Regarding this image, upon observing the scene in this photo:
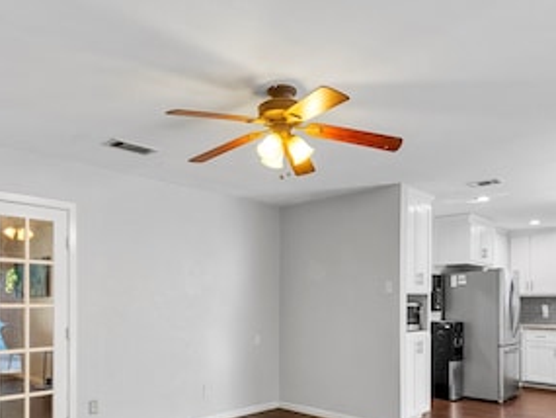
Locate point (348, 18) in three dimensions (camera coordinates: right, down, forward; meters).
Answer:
(0.29, -0.75, 2.14)

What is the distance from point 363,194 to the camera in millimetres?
5253

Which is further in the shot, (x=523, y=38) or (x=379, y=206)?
(x=379, y=206)

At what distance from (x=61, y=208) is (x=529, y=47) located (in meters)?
3.53

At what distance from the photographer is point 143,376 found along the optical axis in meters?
4.42

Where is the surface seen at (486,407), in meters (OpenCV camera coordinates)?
(2.62, 2.50, 5.72)

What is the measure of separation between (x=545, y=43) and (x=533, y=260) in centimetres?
619

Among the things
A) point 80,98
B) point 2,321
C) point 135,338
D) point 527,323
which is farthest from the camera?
point 527,323

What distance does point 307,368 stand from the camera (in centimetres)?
542

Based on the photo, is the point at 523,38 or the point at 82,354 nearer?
the point at 523,38

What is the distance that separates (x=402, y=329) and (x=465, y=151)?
1.82m

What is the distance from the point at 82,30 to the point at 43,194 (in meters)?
2.18

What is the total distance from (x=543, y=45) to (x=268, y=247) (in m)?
3.96

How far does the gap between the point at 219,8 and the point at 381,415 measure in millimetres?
4068

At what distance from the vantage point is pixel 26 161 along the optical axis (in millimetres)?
3981

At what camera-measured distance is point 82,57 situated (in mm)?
2488

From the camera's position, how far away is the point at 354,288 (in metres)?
5.14

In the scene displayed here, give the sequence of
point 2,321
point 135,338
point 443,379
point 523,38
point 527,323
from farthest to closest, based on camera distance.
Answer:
point 527,323, point 443,379, point 135,338, point 2,321, point 523,38

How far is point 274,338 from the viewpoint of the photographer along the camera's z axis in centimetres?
575

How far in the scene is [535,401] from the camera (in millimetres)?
6061

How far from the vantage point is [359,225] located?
522cm

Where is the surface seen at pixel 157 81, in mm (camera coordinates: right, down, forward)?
(-640, -644, 2708)

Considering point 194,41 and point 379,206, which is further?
point 379,206
